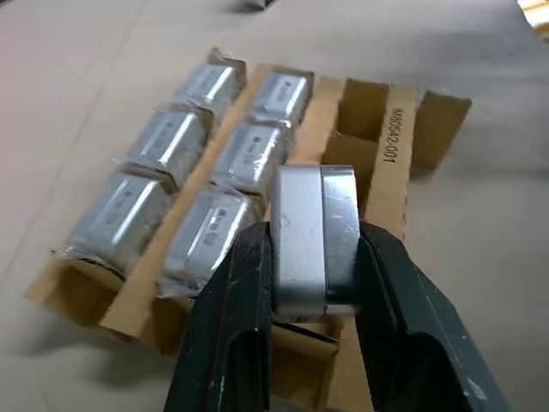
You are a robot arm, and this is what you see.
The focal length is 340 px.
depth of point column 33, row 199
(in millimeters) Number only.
209
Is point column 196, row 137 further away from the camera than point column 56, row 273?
Yes
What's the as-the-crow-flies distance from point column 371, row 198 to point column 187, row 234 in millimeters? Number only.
83
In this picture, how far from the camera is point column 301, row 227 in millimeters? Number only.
84
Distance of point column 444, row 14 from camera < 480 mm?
Yes
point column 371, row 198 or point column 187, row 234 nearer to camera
point column 187, row 234
